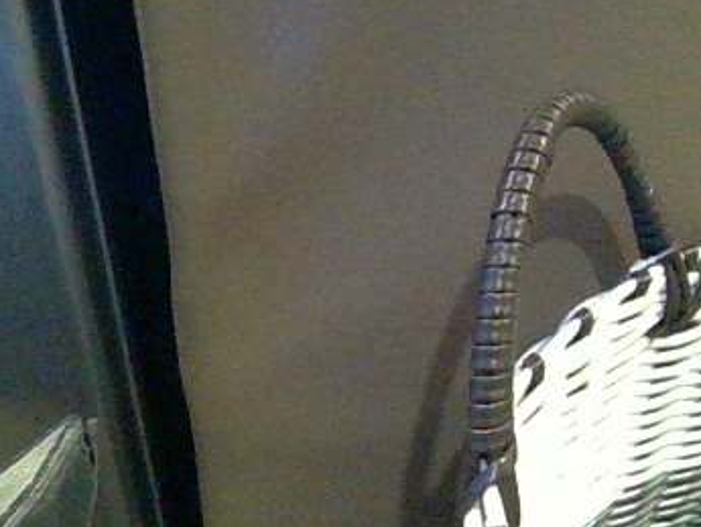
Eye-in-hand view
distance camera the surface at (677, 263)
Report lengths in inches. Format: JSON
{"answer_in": 11.4}
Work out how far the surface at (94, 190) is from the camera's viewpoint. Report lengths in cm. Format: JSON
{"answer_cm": 31.8}
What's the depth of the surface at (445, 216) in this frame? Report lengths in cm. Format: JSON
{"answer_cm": 32.1}
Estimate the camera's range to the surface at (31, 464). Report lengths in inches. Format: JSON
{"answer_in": 3.4}
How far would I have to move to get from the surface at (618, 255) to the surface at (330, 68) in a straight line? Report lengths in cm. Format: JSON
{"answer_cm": 14.1}
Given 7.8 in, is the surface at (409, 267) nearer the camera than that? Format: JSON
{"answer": false}
